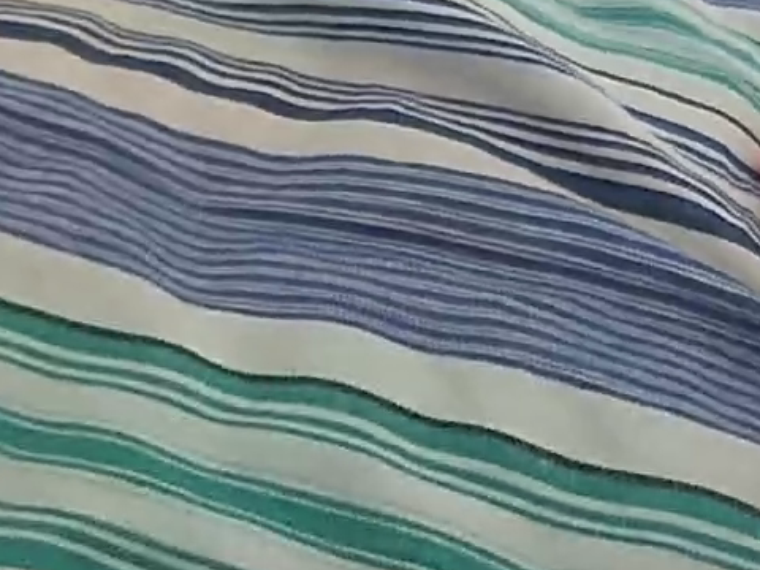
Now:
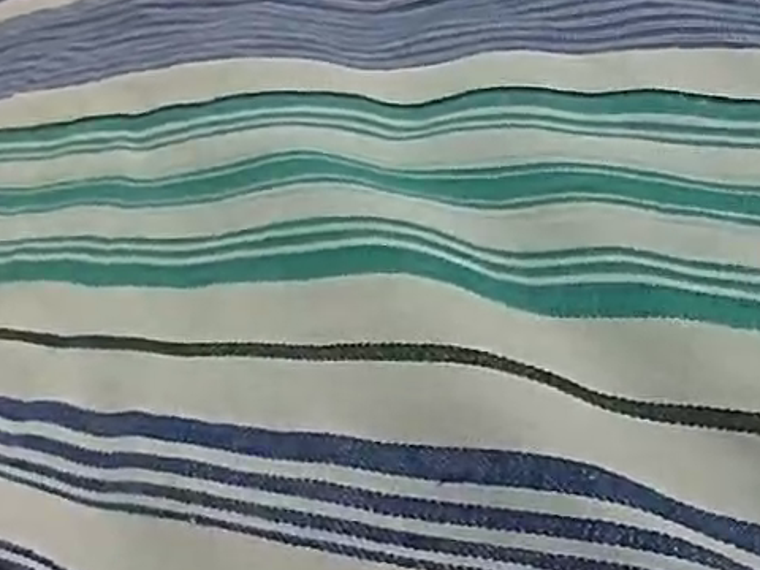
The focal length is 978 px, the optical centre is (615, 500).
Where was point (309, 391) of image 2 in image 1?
out of view
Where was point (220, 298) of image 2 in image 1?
out of view
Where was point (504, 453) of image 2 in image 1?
out of view
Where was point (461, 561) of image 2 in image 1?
out of view
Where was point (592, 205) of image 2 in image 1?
out of view
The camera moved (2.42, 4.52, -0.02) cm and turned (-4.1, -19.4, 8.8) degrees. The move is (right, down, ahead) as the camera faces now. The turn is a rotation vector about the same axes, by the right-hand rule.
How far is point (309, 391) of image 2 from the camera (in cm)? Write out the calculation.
In image 1: out of view, so can't triangulate
Depth ≈ 12.9 cm
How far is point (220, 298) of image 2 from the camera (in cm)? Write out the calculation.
In image 1: out of view, so can't triangulate
Depth ≈ 14.4 cm
